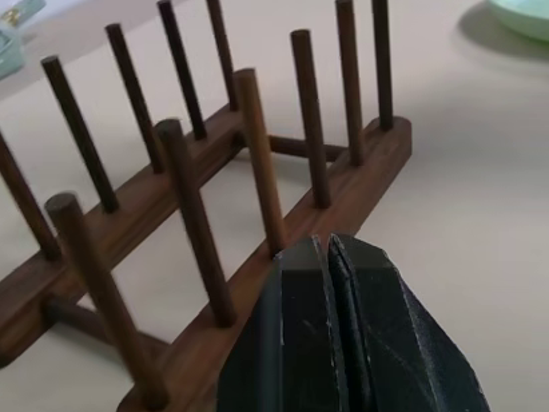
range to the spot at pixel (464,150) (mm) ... 290
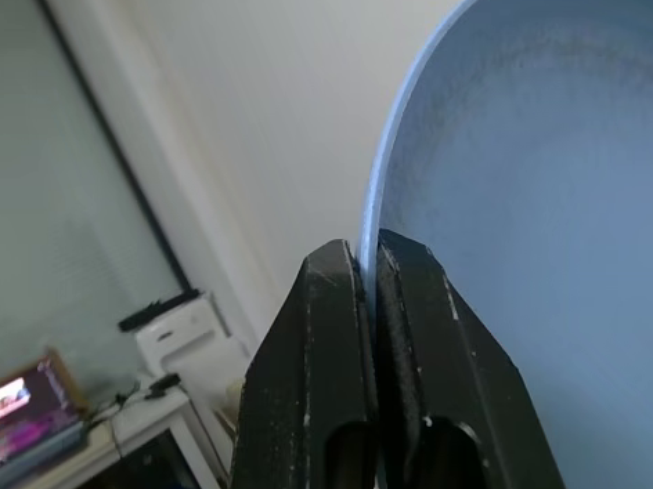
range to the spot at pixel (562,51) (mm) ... 149
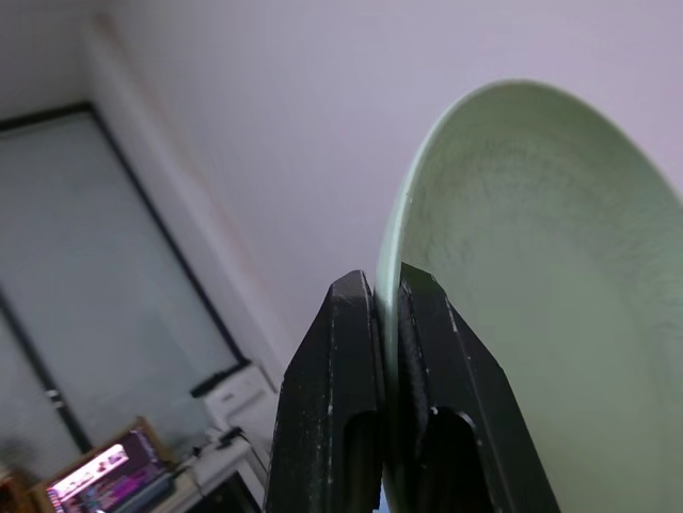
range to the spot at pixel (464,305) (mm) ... 129
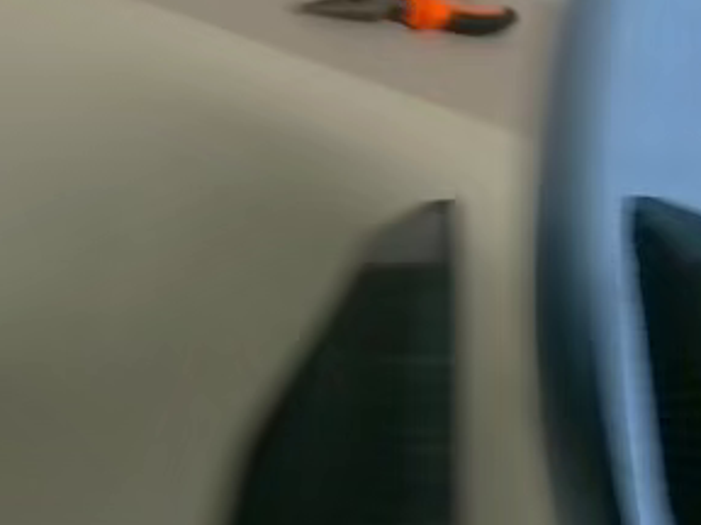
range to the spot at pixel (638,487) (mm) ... 83
